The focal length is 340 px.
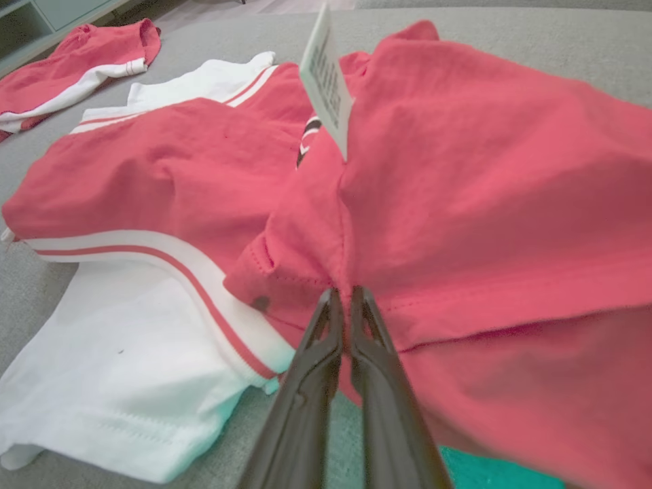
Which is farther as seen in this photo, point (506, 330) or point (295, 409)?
point (506, 330)

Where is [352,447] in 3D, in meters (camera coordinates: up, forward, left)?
(-0.065, 0.101, -0.008)

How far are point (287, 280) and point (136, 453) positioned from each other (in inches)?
2.98

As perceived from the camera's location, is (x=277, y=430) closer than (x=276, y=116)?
Yes

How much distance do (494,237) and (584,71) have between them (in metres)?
0.154

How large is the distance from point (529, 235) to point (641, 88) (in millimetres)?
140

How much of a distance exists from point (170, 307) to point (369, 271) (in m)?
0.091

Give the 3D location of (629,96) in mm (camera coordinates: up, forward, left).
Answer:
(72, 155, -147)

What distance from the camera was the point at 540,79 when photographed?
0.398 ft

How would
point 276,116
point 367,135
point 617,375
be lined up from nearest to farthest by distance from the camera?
point 617,375 → point 367,135 → point 276,116

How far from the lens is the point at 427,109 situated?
0.111 metres

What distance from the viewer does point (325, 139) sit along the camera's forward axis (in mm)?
119

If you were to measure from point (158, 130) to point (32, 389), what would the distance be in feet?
0.428

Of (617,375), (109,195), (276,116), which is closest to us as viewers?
(617,375)

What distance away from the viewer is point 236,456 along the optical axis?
0.360ft

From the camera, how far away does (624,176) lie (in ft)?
0.275

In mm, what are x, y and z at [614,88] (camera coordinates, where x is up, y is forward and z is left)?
(78, 161, -144)

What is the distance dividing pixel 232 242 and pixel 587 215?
114mm

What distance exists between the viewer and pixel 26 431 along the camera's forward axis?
0.125 m

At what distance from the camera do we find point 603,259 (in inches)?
3.40

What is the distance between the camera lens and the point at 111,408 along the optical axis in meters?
0.115

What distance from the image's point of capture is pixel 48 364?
15.3cm

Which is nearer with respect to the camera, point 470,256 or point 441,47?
point 470,256
